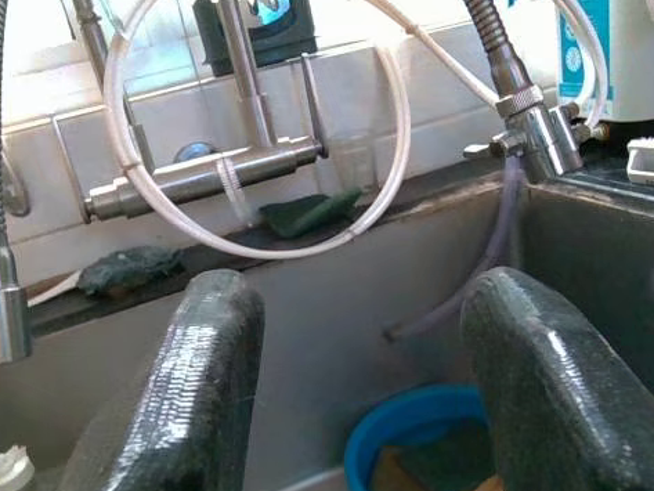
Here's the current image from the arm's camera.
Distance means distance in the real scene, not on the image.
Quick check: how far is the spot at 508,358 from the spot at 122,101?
Roughly 14.4 in in a straight line.

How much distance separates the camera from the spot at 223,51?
It's 17.4 in away.

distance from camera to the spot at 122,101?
That's 15.1 in.

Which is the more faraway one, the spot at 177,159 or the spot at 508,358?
Farther: the spot at 177,159

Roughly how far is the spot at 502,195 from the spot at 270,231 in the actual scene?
It comes to 8.0 in.

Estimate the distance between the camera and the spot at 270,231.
It's roughly 17.9 in from the lens.

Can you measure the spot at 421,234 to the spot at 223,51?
Approximately 8.6 in.

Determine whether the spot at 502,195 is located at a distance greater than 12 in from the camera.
Yes

